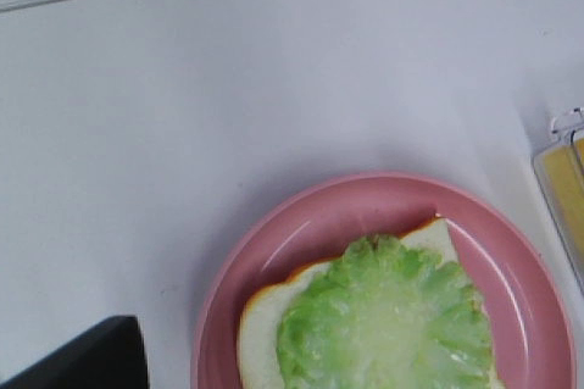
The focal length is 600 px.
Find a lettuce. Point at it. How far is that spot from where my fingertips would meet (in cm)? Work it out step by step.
Where the fingertips would meet: pixel (376, 354), depth ≈ 12.1 cm
Lettuce: pixel (385, 348), depth ≈ 31.3 cm
Ahead = object depth - fingertip depth = 31.3 - 12.1 = 19.2 cm
Right of the fingertips ≈ 0.5 cm
Down from the fingertips ≈ 4.7 cm
Total distance = √(ahead² + right² + down²) = √(19.2² + 0.5² + 4.7²) = 19.8 cm
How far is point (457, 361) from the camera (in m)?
0.322
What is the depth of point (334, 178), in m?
0.317
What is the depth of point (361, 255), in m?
0.319
